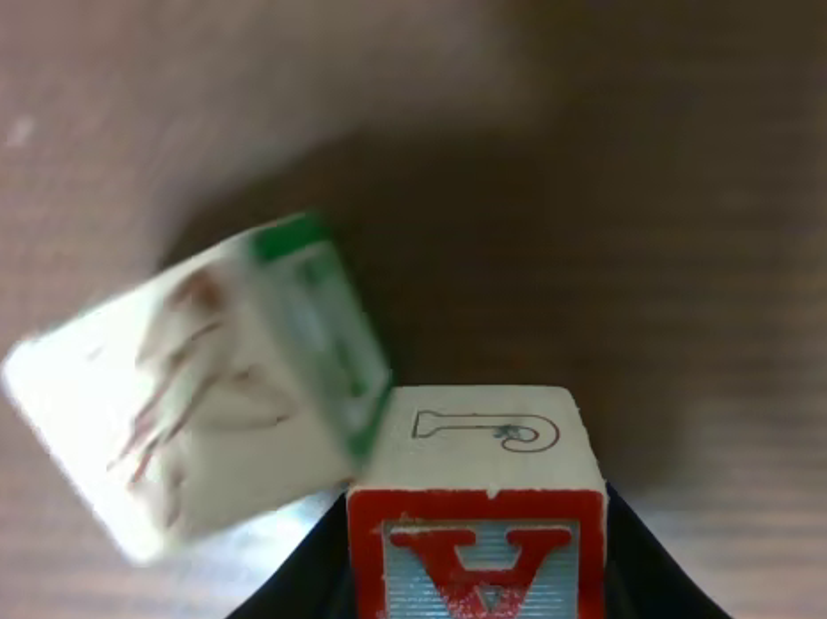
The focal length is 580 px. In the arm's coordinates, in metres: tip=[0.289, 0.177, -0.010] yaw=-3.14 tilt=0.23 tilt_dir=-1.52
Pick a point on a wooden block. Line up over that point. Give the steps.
Wooden block: at (476, 517)
Going straight down, the gripper lands at: (469, 528)
Offset right in the image ≈ 0.001 m
Offset up in the image ≈ 0.017 m
Image right, in the arm's axes = (cos(yaw), sin(yaw)) = (cos(-3.14), sin(-3.14)) = (-1.000, -0.002)
Image up, in the arm's axes = (-sin(yaw), cos(yaw)) = (0.002, -1.000)
Move = offset right · image right + offset up · image up = 0.001 · (-1.000, -0.002) + 0.017 · (0.002, -1.000) = (-0.001, -0.017) m
Target = tip + move = (0.289, 0.177) + (-0.001, -0.017) = (0.288, 0.160) m
Length of the move = √((-0.001)² + (-0.017)²) = 0.017 m
Lined up before moving (within 0.02 m)? 0.017 < 0.02, so yes
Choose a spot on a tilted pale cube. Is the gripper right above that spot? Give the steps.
Tilted pale cube: at (212, 399)
Going straight down, the gripper lands at: (469, 528)
Offset right in the image ≈ -0.028 m
Offset up in the image ≈ 0.031 m
Image right, in the arm's axes = (cos(yaw), sin(yaw)) = (cos(-3.14), sin(-3.14)) = (-1.000, -0.002)
Image up, in the arm's axes = (-sin(yaw), cos(yaw)) = (0.002, -1.000)
Move = offset right · image right + offset up · image up = -0.028 · (-1.000, -0.002) + 0.031 · (0.002, -1.000) = (0.028, -0.031) m
Target = tip + move = (0.289, 0.177) + (0.028, -0.031) = (0.317, 0.146) m
Length of the move = √(0.028² + (-0.031)²) = 0.042 m
Lined up (within 0.02 m)? 0.042 ≥ 0.02, so no
